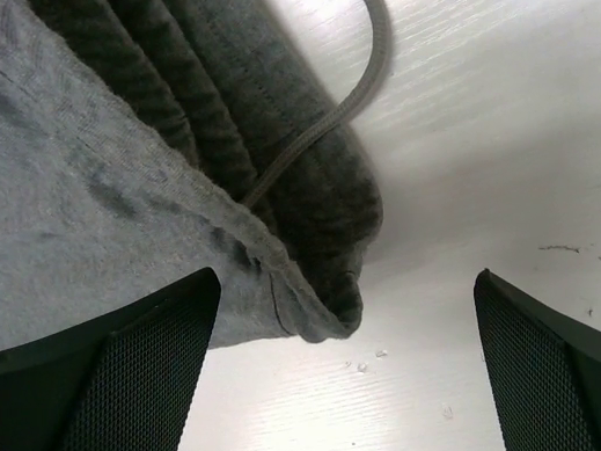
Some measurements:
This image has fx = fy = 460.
If you want to line up with the grey fabric at x=104, y=216, is it a left or a right move? -> Left
If you want to line up with the drawstring, is it a left or a right move? -> Left
In the direction the gripper is pointing, how far off is the grey fabric at x=104, y=216? -> Approximately 1.8 inches
